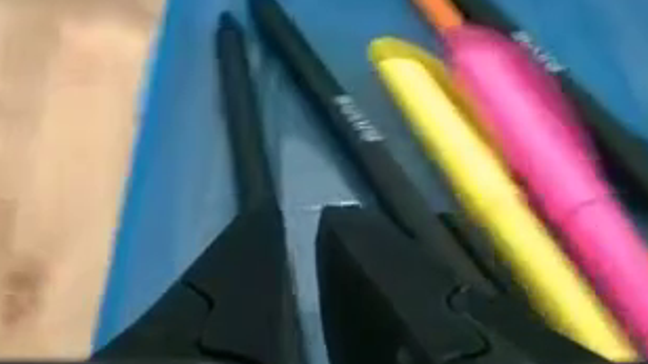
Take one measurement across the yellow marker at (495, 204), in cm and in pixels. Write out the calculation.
Actual span ~ 1.4 cm
Edges: (468, 223), (520, 188)
Span in the image = sqrt((520 - 468)**2 + (223 - 188)**2) = 63 px
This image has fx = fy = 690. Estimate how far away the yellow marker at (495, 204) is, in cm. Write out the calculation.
Distance from the camera = focal length * actual span / span in the image = 690 * 1.4 / 63 = 15.3 cm
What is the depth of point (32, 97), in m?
0.211
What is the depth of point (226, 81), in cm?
19.5
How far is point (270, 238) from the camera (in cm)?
8.8
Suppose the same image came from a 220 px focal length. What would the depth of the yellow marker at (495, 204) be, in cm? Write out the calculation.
Distance from the camera = focal length * actual span / span in the image = 220 * 1.4 / 63 = 4.9 cm
